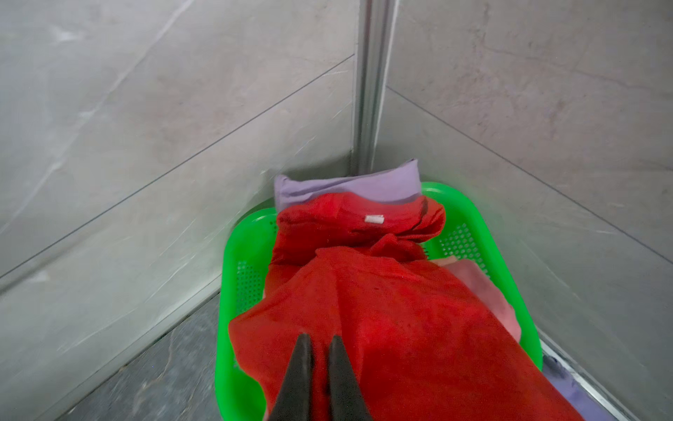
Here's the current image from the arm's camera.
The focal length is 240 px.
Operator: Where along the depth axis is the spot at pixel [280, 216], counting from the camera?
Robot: 28.1 cm
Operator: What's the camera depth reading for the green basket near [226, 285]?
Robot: 31.3 cm
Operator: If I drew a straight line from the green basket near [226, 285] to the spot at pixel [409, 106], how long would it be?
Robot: 34.2 cm
